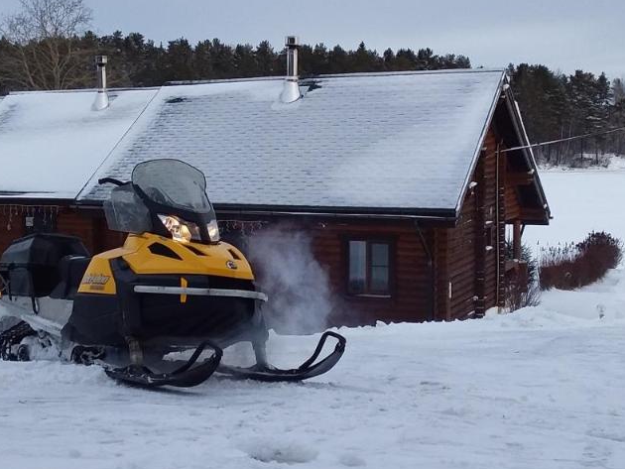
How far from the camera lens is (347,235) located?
17.9 meters

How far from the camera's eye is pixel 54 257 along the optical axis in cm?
942

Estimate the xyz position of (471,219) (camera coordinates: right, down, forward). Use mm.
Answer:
(3442, -322, 19796)

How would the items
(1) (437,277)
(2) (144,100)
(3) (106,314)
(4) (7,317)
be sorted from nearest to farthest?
(3) (106,314)
(4) (7,317)
(1) (437,277)
(2) (144,100)

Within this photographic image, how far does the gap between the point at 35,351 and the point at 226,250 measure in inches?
104

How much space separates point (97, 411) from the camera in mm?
6368

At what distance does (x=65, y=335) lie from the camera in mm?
8308

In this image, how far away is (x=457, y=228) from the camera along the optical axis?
18484 millimetres

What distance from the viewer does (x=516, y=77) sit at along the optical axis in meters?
79.5

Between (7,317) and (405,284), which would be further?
(405,284)

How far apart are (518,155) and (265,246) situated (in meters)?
6.96

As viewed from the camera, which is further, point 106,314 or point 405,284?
point 405,284

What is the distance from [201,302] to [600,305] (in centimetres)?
1300

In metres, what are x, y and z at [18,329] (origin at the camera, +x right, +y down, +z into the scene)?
(-3.11, 1.01, 9.70)

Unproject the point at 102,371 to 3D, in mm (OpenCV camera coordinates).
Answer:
(-1801, 1175, 7872)

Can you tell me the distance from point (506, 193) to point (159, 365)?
52.0ft

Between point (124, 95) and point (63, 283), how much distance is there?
698 inches

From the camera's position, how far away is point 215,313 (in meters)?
7.64

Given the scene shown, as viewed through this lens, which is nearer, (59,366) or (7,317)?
(59,366)

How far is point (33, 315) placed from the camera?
9152 mm

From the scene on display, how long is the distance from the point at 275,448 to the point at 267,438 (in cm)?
16

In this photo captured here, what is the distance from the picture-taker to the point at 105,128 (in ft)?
78.5

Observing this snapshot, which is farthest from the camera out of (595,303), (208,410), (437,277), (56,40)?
(56,40)
